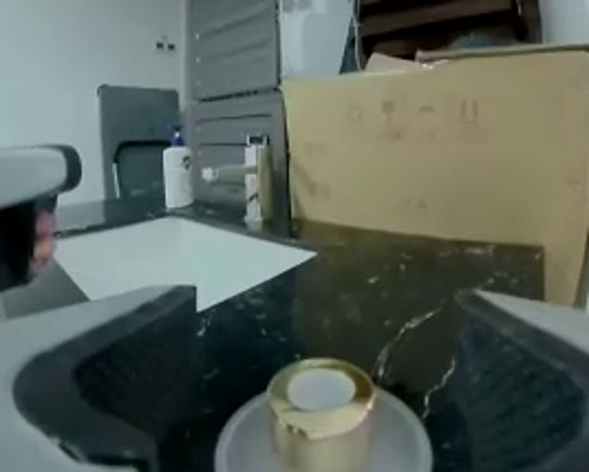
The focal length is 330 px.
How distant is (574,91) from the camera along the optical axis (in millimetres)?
299

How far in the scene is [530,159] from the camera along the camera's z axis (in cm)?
37.0

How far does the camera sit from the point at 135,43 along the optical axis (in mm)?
2199

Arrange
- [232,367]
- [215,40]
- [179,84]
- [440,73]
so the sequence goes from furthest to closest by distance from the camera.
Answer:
[179,84] > [215,40] > [440,73] > [232,367]

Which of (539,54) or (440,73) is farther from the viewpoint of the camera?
(440,73)

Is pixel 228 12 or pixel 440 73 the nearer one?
pixel 440 73

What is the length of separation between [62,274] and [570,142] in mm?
673

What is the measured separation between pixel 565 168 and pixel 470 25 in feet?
7.439

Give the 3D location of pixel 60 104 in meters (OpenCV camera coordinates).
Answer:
(-1.634, -0.781, 1.929)

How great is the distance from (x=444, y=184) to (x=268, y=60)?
733 mm

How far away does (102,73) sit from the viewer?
2.082m

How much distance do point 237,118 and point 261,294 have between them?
0.857 m

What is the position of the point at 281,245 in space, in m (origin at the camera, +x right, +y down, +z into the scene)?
(-0.021, 0.016, 0.544)

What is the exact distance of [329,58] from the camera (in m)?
1.016

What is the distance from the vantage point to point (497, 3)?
5.046 feet

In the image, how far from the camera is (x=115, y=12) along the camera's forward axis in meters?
1.997

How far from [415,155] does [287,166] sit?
1.941ft

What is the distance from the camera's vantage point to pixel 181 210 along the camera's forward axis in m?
0.779

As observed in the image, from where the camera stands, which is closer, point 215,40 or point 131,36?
point 215,40

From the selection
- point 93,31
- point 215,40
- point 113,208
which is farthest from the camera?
point 93,31

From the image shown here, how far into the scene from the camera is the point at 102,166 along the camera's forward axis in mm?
2180

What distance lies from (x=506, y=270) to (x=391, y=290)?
144 mm

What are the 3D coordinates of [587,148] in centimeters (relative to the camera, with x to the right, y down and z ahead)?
(36.9, -8.2, 32.3)
